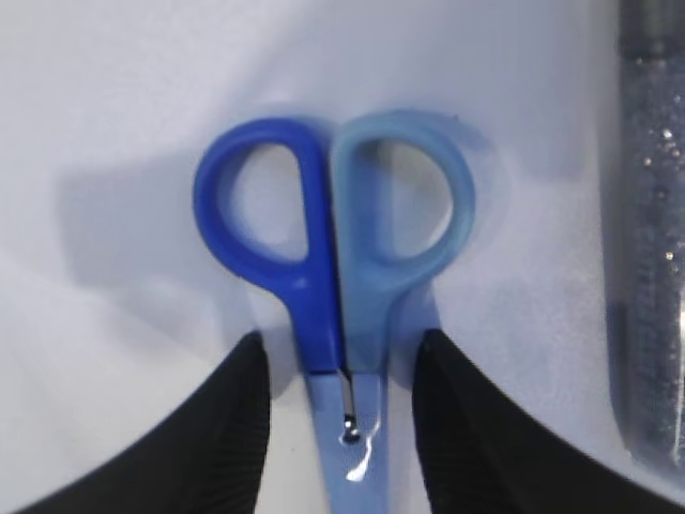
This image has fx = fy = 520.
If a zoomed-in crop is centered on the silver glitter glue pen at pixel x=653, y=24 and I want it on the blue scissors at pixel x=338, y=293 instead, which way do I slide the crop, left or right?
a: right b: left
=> b: left
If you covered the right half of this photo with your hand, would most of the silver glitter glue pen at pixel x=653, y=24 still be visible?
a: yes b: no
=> b: no
